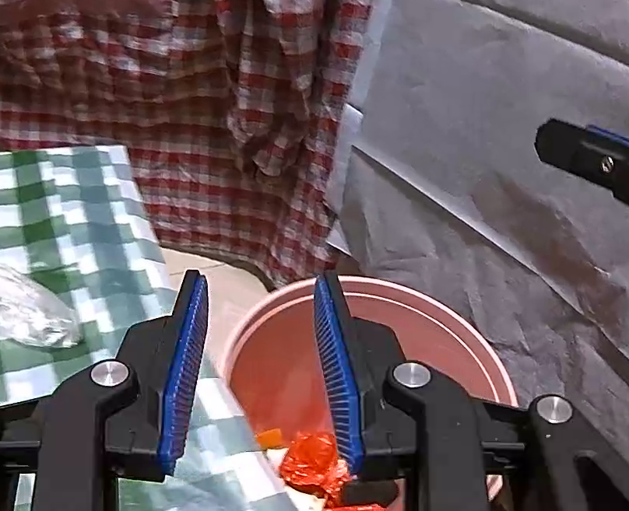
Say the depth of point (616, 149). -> 5.7 in
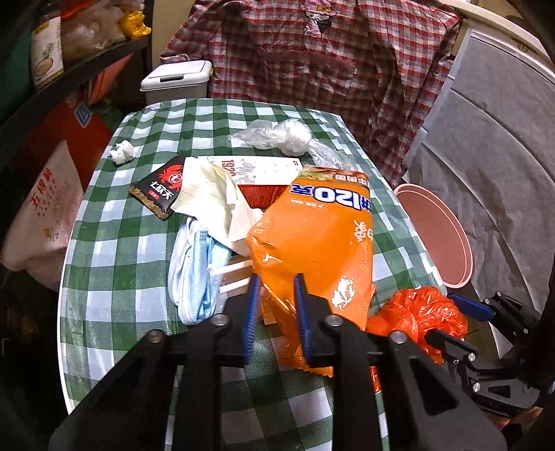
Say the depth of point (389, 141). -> 22.4 in
